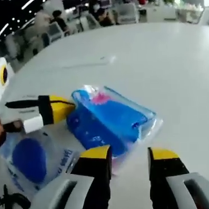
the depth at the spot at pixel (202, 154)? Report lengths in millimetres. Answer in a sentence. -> From the lens, the spot at pixel (202, 154) is about 109 mm away.
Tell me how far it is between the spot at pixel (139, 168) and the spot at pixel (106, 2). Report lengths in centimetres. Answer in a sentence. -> The segment joining the spot at pixel (139, 168) and the spot at pixel (106, 2) has a length of 327.1 cm.
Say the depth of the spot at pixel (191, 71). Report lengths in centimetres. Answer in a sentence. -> The estimated depth of the spot at pixel (191, 71) from the camera is 22.0 cm.
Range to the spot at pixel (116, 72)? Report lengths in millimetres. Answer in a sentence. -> Measured from the camera, the spot at pixel (116, 72) is 294 mm away.
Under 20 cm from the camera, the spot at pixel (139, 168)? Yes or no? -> yes
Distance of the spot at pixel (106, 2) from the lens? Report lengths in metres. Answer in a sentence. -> Relative to the camera, the spot at pixel (106, 2) sits at a depth of 2.176 m.
